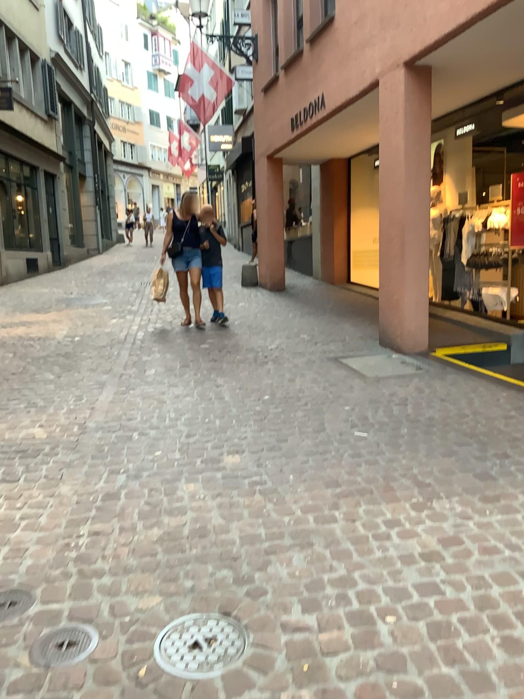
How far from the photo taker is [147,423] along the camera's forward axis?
12.7 ft

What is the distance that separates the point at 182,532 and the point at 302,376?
257 centimetres

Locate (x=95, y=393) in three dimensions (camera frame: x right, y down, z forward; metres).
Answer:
(-1.30, 0.40, 4.57)

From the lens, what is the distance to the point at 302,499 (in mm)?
2775

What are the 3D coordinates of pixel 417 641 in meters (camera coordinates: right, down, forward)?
(0.49, 0.94, 1.81)

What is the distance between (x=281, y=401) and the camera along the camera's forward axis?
4.30m

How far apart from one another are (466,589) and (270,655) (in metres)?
0.76

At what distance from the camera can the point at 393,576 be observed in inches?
84.7

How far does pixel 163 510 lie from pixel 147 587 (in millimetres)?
579

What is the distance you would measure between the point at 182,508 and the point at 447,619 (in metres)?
1.29

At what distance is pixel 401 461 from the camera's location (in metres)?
3.16

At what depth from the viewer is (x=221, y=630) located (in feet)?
6.21

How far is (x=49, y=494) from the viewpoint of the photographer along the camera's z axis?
2889 millimetres

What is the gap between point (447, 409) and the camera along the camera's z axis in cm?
397

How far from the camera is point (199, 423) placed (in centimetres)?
387

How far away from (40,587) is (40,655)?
372 mm

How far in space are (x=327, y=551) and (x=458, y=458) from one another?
118 cm

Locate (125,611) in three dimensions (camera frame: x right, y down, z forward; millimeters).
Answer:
(-468, 933, 2006)
